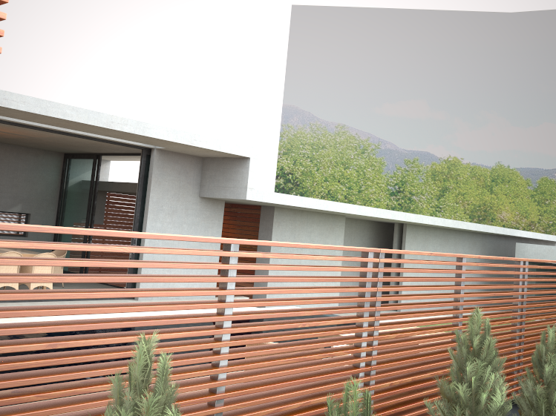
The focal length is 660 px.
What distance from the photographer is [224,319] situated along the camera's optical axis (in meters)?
4.43

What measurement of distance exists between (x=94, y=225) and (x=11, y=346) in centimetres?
1641

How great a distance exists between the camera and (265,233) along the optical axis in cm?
1739

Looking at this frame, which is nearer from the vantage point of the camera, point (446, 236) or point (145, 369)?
point (145, 369)

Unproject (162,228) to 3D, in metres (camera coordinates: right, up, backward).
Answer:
(-2.53, -0.45, -14.40)

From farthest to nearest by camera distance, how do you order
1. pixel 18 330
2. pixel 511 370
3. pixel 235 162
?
pixel 235 162
pixel 511 370
pixel 18 330

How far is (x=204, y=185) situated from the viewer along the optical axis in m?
15.1

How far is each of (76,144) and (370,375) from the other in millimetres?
10851

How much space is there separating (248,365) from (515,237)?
2791 centimetres

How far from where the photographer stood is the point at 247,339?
15.2 feet

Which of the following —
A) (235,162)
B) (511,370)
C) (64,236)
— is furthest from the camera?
(64,236)

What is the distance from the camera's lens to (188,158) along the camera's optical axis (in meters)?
14.9

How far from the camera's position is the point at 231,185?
1452 cm

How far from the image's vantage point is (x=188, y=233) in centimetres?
1498

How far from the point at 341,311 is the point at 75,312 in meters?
2.53

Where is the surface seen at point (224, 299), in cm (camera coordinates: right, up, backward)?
(-36, -62, -449)

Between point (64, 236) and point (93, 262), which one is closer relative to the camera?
point (93, 262)

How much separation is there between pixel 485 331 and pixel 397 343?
84 centimetres

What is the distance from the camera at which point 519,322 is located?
8.65 meters

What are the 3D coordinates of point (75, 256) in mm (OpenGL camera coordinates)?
(-5255, -1265, -17006)

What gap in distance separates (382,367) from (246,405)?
5.89ft

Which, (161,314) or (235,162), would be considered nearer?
(161,314)

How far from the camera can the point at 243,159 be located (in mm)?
14346
